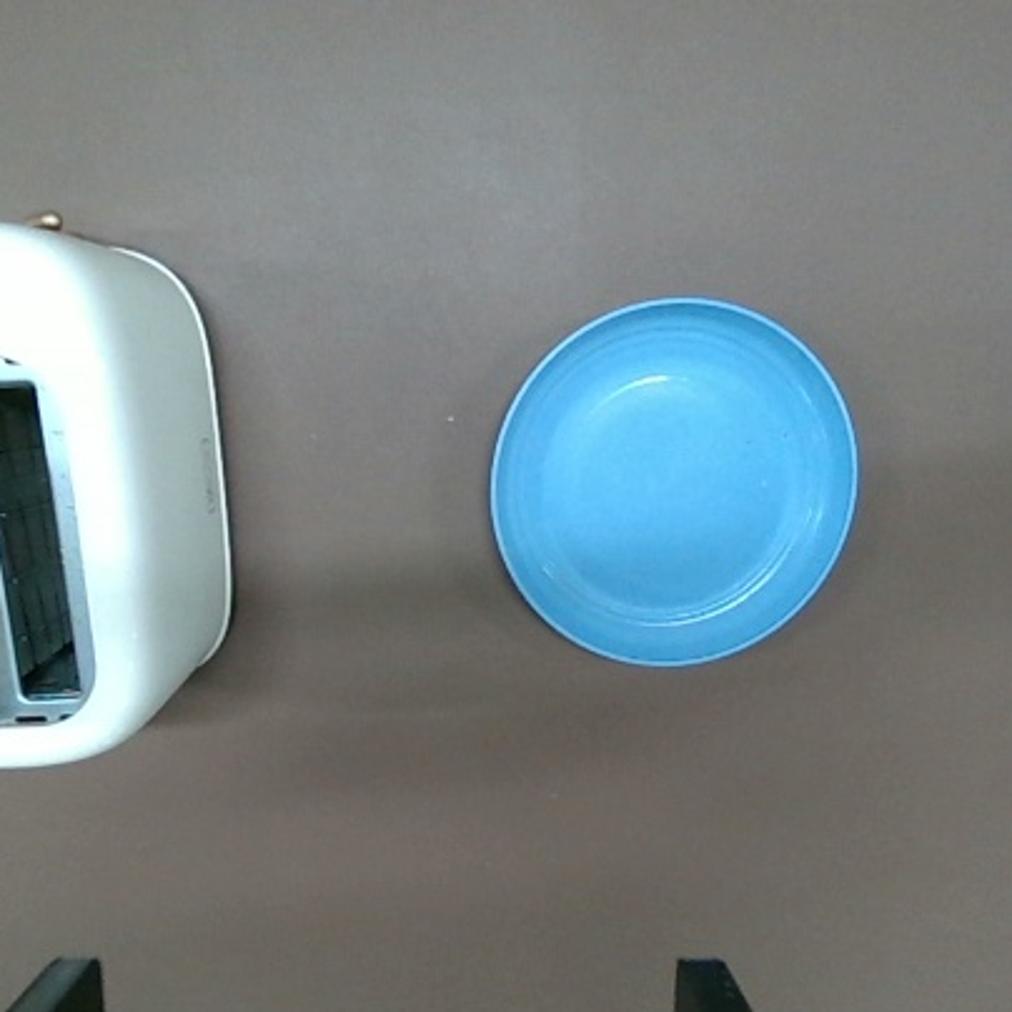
Q1. Looking at the blue plate seen at 677,452, how wide is it? (Unit: cm) Return JSON.
A1. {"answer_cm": 19.7}

Q2. Who's farther from the camera here, the toaster seen at 48,349 or the blue plate seen at 677,452? Return JSON.
A2. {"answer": "blue plate"}

